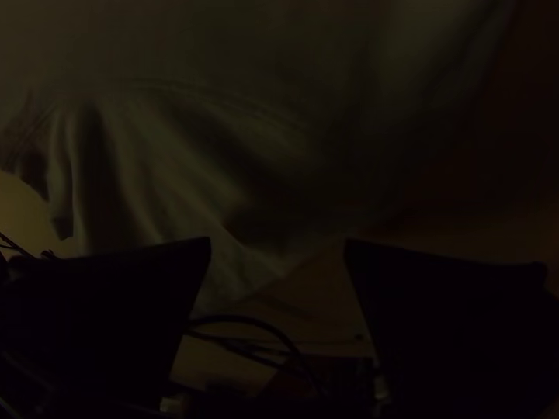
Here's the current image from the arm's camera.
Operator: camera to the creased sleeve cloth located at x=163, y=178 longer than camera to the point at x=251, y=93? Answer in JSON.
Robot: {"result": true}
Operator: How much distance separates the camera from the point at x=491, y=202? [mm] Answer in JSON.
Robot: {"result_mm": 101}
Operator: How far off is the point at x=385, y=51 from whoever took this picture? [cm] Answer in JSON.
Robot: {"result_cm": 6.8}
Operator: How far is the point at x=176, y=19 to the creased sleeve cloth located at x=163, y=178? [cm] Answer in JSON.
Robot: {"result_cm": 7.0}
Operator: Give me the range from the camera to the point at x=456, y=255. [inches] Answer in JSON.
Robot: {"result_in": 4.9}
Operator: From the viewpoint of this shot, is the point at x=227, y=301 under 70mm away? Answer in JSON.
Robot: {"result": false}
